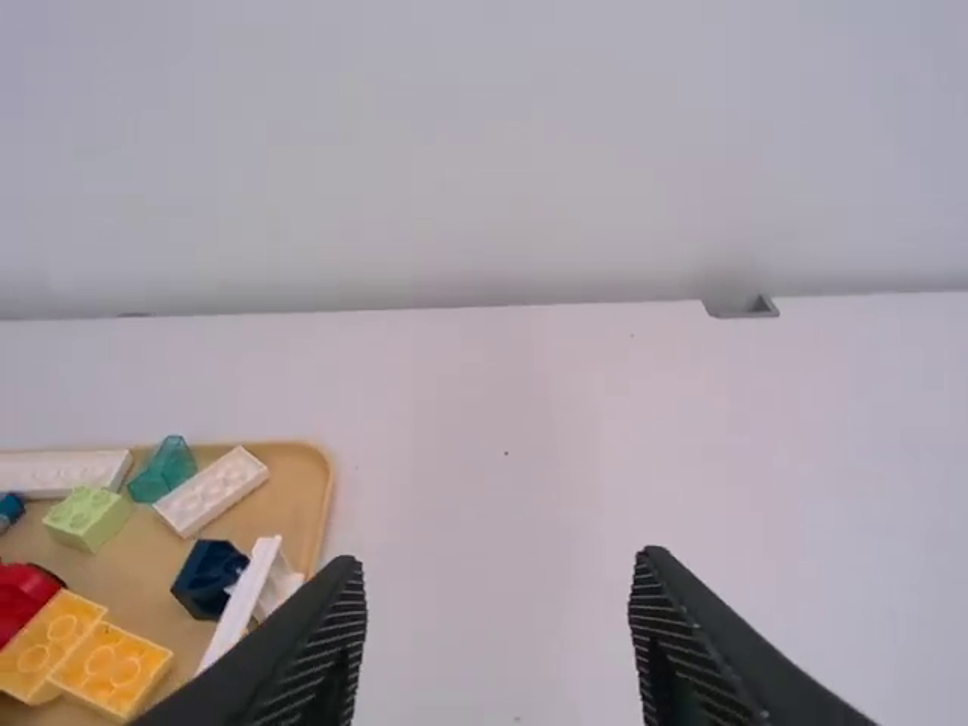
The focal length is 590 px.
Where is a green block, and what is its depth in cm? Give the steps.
Position in the image: (88, 518)
Edge pixels: (68, 496), (110, 538)
Apparent span = √((110 − 68)² + (538 − 496)²) = 59 px
Actual span ≈ 3.6 cm
Depth = focal length × actual span ÷ apparent span = 590 × 3.6 ÷ 59 = 36.0 cm
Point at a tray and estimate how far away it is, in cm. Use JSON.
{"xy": [129, 575], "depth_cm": 34.4}
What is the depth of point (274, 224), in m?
0.517
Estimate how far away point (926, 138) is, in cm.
49.3
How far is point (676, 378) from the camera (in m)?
0.475
